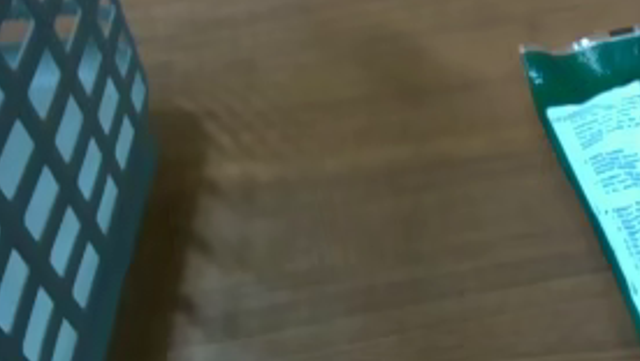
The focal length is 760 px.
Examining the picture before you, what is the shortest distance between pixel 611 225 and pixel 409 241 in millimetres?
95

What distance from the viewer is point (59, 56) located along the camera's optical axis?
0.304m

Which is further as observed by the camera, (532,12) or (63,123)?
(532,12)

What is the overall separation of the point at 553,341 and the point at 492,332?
0.087ft

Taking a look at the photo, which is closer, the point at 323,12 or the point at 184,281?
the point at 184,281

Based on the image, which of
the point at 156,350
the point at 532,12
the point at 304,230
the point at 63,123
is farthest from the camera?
the point at 532,12

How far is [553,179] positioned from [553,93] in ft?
0.175

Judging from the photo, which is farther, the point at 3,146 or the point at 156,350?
the point at 156,350

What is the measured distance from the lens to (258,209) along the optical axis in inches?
15.46

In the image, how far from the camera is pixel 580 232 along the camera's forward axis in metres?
0.339

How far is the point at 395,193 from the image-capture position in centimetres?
37.9

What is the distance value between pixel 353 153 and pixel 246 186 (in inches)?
2.27

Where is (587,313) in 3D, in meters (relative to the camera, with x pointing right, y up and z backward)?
(0.117, -0.058, -0.311)

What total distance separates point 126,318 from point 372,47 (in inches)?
8.21

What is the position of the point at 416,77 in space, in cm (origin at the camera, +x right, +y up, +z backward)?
(5.6, 5.9, -43.3)

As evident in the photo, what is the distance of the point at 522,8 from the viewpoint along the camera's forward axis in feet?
1.493

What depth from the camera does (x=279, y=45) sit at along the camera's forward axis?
18.80 inches

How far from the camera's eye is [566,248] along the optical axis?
1.099 ft

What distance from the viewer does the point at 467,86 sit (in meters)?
0.419

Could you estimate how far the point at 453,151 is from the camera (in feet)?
1.278

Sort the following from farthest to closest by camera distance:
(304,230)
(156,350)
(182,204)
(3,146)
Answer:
(182,204) > (304,230) > (156,350) > (3,146)

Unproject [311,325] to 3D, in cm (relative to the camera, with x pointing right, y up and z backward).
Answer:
(-0.2, -6.5, -34.1)

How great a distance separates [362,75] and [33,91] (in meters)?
0.204
